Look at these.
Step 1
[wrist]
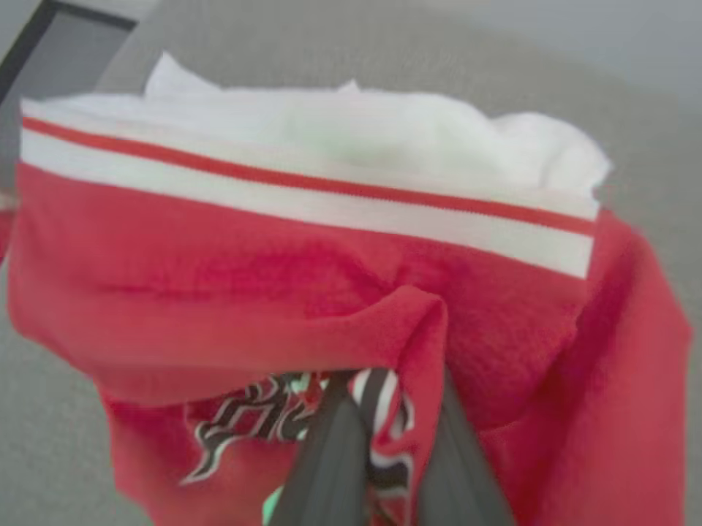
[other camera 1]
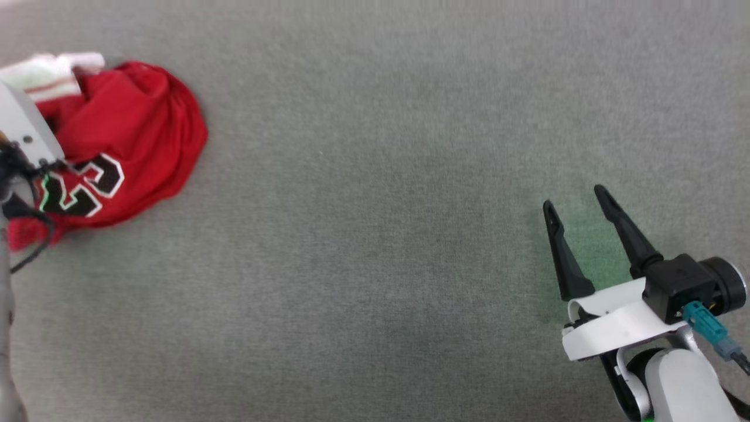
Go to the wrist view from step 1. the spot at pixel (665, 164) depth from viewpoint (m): 0.16
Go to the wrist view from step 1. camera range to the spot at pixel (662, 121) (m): 0.17
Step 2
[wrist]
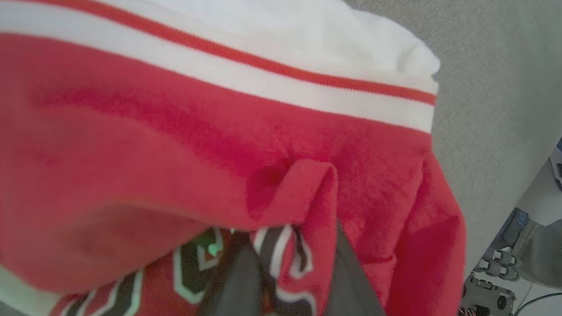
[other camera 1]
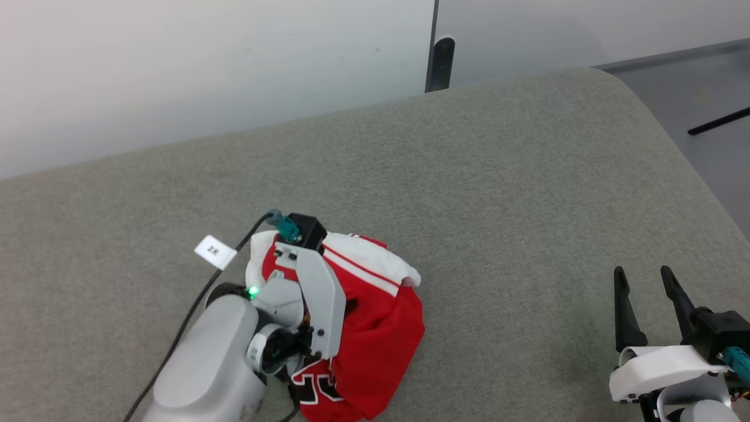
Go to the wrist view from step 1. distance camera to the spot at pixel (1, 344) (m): 0.19
